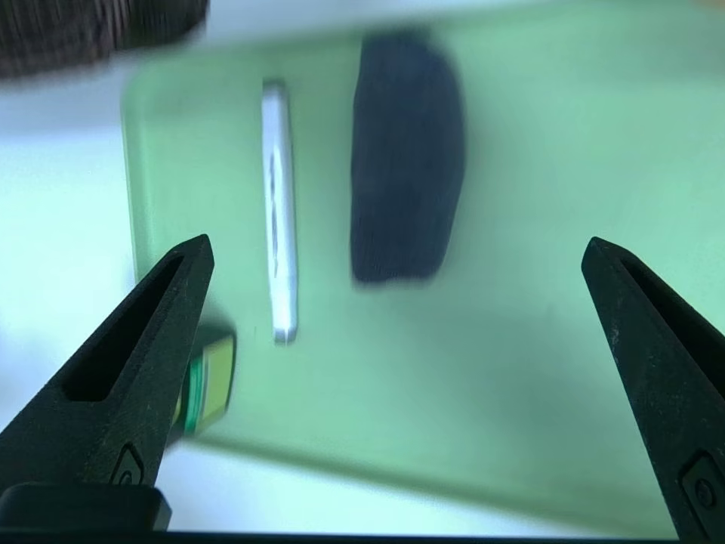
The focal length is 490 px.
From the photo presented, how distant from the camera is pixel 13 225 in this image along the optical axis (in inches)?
15.84

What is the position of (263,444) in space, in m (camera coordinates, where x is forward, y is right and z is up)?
(0.339, -0.069, -0.120)

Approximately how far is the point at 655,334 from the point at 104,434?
9.1 cm

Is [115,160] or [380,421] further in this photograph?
[115,160]

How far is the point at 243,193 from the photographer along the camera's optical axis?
1.036 feet

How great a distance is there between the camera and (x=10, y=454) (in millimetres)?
62

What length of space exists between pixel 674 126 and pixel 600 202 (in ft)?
0.152

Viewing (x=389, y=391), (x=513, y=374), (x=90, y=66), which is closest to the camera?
(x=90, y=66)

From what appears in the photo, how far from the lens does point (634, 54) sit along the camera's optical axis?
0.233 metres

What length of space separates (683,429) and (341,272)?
0.758ft

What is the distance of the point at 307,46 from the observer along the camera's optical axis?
0.286m

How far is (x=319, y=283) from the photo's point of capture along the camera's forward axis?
1.006ft

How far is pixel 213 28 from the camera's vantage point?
31.0cm

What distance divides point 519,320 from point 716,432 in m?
0.199

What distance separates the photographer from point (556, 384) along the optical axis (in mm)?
266

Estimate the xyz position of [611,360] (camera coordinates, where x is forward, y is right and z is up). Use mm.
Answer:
(254, 128, -46)

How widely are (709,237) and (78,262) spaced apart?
0.415m

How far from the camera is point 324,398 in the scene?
0.317 m

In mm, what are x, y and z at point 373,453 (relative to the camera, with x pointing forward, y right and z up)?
(310, 7, -115)

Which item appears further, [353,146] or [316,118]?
[316,118]

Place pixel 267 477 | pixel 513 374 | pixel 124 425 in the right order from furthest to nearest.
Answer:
pixel 267 477
pixel 513 374
pixel 124 425

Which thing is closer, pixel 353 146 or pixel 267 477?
pixel 353 146

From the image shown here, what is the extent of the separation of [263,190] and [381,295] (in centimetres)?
10.0
